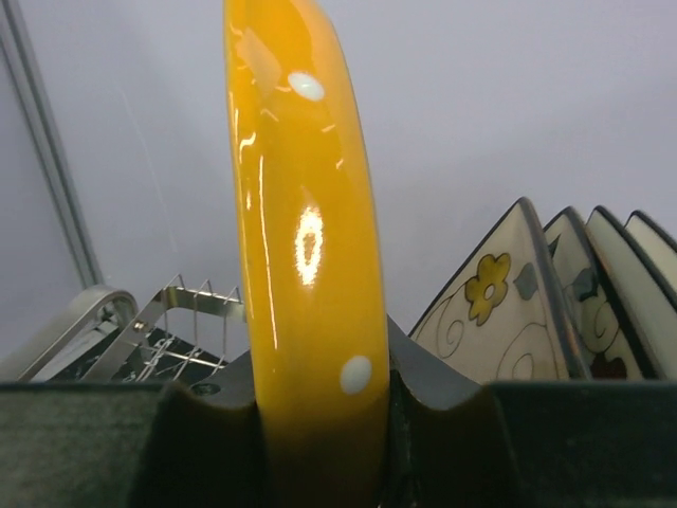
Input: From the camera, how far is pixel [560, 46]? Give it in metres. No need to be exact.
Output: 0.34 m.
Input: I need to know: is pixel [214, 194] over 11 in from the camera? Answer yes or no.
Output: Yes.
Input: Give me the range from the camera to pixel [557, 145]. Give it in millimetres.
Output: 372 mm.
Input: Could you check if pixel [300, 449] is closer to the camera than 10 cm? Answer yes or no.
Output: Yes.
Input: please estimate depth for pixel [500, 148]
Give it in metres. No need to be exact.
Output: 0.39 m.
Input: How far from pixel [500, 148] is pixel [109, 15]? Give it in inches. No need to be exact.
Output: 19 in.
